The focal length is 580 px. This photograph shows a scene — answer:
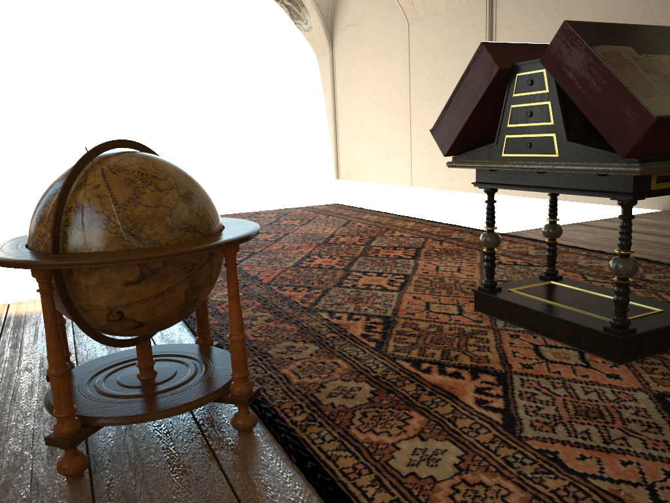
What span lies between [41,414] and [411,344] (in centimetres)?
226

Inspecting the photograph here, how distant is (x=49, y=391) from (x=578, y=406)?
8.68 ft

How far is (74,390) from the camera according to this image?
2879 mm

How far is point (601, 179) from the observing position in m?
3.35

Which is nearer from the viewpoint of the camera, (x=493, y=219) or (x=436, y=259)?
(x=493, y=219)

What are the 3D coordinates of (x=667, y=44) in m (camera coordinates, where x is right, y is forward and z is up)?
(1.92, 3.36, 1.26)

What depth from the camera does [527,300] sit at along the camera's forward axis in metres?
4.16

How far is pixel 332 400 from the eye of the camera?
3113 millimetres

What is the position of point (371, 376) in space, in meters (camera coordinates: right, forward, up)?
(0.21, 3.39, -0.67)

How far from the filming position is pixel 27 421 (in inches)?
122

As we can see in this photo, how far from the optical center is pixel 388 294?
16.9 feet

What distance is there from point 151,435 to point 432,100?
13090mm

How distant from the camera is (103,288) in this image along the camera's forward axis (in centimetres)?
248

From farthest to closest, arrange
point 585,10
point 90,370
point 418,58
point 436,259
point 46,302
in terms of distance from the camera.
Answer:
point 418,58, point 585,10, point 436,259, point 90,370, point 46,302

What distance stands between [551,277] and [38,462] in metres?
3.78

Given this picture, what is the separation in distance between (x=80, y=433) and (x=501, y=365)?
7.55 feet

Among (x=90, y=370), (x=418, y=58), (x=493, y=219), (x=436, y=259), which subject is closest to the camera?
(x=90, y=370)

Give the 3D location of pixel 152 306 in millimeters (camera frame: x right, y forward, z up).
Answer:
(-815, 2593, -195)

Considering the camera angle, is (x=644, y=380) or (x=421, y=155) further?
(x=421, y=155)

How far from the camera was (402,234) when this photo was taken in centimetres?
818

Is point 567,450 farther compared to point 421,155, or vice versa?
point 421,155

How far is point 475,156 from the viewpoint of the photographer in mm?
4141

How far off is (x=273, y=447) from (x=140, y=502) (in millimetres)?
631
